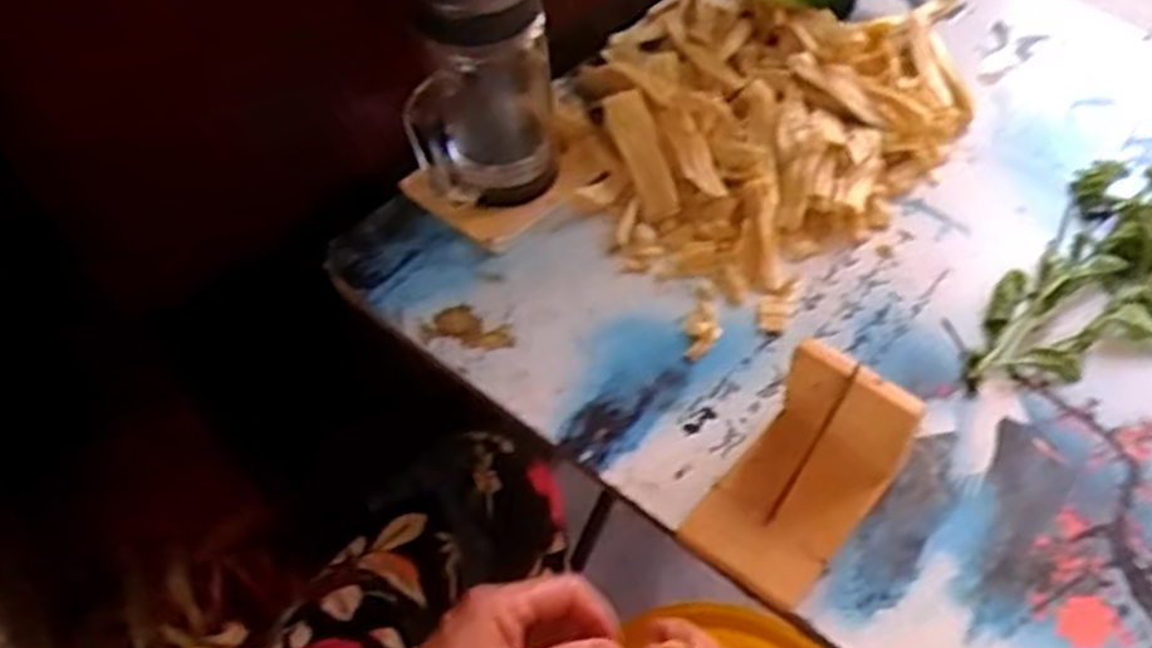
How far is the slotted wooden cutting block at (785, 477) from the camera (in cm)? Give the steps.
Edges: (875, 373), (737, 584)
True span ≈ 13.3 cm
Span in the image = √((875 - 737)² + (584 - 373)²) = 252 px
Focal length ≈ 960 px
Distance = focal length · true span / span in the image = 960 · 13.3 / 252 = 50.7 cm
